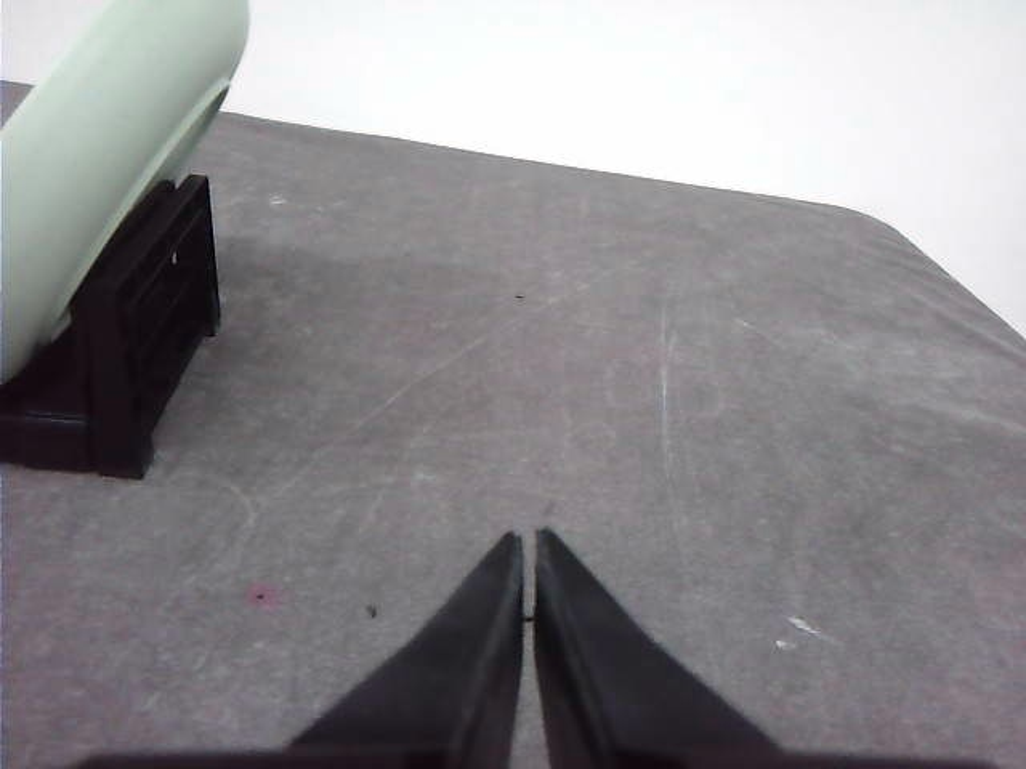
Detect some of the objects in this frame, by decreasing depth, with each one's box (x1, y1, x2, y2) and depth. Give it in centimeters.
black rack: [0, 176, 220, 479]; 25.9 cm
pale green cylinder: [0, 0, 248, 381]; 20.0 cm

